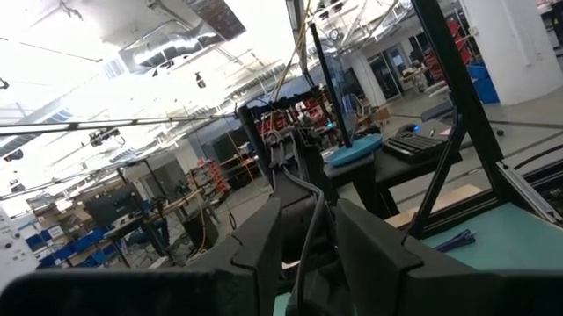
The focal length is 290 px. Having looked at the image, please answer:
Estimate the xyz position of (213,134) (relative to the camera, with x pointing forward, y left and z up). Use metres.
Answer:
(5.699, 1.411, 0.527)

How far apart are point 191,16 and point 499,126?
4.148 m

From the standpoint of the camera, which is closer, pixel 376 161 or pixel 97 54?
pixel 376 161

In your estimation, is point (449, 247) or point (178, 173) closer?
point (449, 247)

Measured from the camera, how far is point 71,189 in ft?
16.066

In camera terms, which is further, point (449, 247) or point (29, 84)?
point (29, 84)

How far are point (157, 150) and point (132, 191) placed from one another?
1.401 m

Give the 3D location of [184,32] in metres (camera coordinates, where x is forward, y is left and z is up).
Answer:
(3.995, 1.406, 1.825)

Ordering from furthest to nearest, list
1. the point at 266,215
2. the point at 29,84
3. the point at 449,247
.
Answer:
the point at 29,84, the point at 449,247, the point at 266,215

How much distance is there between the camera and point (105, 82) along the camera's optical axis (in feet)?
13.476

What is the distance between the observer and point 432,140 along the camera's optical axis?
3.485 feet

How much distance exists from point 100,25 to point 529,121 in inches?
202.38

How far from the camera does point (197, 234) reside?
447.2 centimetres

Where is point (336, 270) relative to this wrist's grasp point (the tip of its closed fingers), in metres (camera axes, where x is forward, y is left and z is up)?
(0.161, -0.040, -0.086)

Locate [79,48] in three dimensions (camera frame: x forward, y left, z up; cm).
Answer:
(356.8, 258.9, 142.6)

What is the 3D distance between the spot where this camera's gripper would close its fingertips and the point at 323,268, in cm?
18.6

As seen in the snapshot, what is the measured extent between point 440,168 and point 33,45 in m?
4.286

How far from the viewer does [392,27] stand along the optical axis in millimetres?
5332

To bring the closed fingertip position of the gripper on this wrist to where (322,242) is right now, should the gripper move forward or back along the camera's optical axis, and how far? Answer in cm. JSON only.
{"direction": "forward", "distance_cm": 16.3}

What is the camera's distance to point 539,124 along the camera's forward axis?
3029 millimetres

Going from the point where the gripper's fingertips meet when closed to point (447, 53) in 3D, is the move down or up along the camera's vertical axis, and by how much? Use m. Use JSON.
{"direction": "up", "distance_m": 0.257}

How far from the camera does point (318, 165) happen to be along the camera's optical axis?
490 millimetres

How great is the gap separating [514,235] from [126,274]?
2.400 ft

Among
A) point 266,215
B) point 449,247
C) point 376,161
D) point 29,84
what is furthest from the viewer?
point 29,84

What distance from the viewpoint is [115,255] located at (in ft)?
13.746

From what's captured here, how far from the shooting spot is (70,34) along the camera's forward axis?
3.306 m

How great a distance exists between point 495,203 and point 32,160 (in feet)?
19.731
